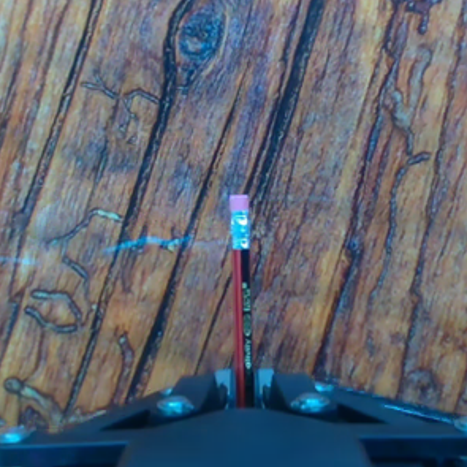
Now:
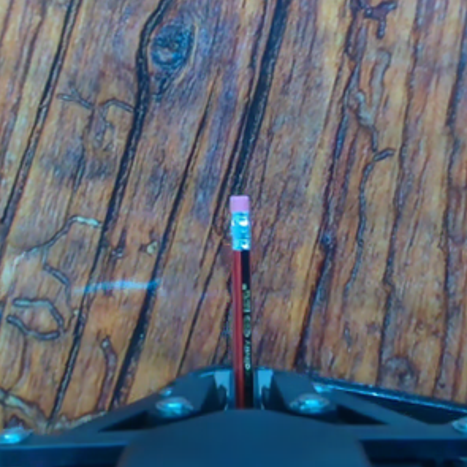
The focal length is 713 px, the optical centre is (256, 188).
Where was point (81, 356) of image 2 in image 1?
[98, 351]
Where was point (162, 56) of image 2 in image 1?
[190, 46]
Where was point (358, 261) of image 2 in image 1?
[385, 269]
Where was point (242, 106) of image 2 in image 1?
[272, 102]
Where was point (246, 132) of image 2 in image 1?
[274, 129]
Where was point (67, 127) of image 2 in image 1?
[90, 117]
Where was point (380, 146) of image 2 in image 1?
[415, 149]
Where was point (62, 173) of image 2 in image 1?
[84, 164]
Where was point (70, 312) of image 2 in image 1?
[88, 306]
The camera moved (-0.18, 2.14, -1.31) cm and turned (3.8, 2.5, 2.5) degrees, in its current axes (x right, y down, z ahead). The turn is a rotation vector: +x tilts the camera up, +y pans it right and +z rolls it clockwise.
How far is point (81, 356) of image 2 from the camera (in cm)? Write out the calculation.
Match in image 1: (98, 351)
Lens distortion: small
With the camera's turn undone = (98, 351) rotated by (-3.8, -2.5, -2.5) degrees = (70, 411)
Parallax in y = 411 - 356 = 55 px
Pixels from centre = 411 - 188 = 223 px
Depth = (focal length * move down - pixels from centre * move ahead) / parallax = (713 * 2.14 - 223 * (-1.31)) / 55 = (1525.82 - (-292.13)) / 55 = 1817.95 / 55 = 33.1 cm
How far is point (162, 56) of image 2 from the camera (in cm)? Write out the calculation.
Match in image 1: (190, 46)
Lens distortion: small
With the camera's turn undone = (190, 46) rotated by (-3.8, -2.5, -2.5) degrees = (154, 98)
Parallax in y = 98 - 56 = 42 px
Pixels from centre = 98 - 188 = -90 px
Depth = (focal length * move down - pixels from centre * move ahead) / parallax = (713 * 2.14 - (-90) * (-1.31)) / 42 = (1525.82 - 117.9) / 42 = 1407.92 / 42 = 33.5 cm
